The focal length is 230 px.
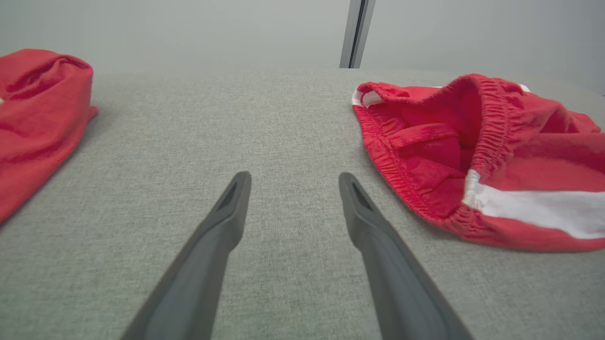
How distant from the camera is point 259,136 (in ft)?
0.707

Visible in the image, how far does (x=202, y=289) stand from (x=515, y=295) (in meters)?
0.171

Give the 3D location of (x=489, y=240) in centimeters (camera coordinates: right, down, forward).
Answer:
(12.1, 5.0, 14.6)

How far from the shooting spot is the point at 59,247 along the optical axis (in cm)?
13.3

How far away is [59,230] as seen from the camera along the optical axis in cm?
14.0

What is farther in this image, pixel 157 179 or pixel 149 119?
pixel 149 119

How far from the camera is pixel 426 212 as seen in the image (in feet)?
0.497

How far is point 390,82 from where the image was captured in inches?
12.63

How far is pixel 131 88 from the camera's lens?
11.21 inches

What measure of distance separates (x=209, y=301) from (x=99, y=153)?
0.652 ft

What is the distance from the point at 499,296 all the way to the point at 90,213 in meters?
0.261

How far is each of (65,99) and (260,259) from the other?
20.8cm

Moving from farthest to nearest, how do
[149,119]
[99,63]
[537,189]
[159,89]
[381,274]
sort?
[99,63] → [159,89] → [149,119] → [537,189] → [381,274]

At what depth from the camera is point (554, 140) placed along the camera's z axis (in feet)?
0.507

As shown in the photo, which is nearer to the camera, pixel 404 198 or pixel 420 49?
pixel 404 198

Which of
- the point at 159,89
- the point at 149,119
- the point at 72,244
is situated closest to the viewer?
the point at 72,244

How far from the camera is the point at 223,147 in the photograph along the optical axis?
20.2 centimetres

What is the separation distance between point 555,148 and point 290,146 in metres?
0.197

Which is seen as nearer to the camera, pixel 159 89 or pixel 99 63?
pixel 159 89

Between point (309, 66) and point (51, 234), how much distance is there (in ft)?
2.141

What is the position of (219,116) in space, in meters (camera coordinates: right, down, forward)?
(-0.086, -0.048, 0.238)

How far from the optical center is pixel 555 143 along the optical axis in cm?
15.5

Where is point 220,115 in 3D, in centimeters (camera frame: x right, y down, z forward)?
(-8.5, -4.9, 24.0)
